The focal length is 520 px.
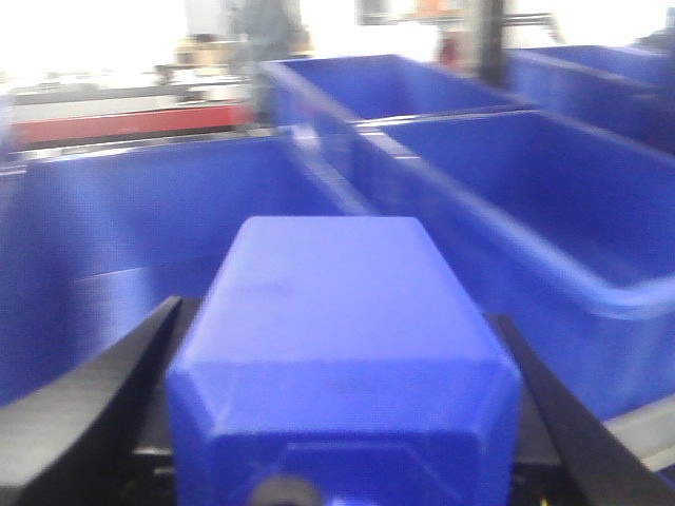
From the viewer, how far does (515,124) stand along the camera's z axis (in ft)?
2.769

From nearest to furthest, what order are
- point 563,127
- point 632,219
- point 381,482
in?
point 381,482
point 632,219
point 563,127

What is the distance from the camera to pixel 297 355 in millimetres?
72

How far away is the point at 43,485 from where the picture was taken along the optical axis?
6.1 cm

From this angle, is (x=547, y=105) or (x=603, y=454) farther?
(x=547, y=105)

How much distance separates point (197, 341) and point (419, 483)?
3.5 centimetres

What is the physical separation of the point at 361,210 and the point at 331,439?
0.524m

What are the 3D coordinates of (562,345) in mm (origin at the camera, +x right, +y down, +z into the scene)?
(196, 95, 434)

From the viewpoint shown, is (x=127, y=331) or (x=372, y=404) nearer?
(x=372, y=404)

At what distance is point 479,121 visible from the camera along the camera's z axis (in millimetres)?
826

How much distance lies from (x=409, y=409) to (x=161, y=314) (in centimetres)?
6.1

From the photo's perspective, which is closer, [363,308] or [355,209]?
[363,308]

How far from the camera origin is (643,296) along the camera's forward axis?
38.5 centimetres

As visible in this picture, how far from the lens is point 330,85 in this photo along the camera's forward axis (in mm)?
1256

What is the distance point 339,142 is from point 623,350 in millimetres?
510

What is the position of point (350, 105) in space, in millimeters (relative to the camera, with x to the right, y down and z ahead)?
(63, -307, 1282)

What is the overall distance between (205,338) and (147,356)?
0.079 feet

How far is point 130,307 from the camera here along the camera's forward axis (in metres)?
0.642

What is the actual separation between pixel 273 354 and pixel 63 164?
662 millimetres

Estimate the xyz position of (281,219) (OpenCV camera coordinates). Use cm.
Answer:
(-1.0, -0.3, 12.1)

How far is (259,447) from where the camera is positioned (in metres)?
0.062

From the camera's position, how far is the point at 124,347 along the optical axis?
95 mm

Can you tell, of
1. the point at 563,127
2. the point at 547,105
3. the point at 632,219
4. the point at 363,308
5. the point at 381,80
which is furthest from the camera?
the point at 381,80
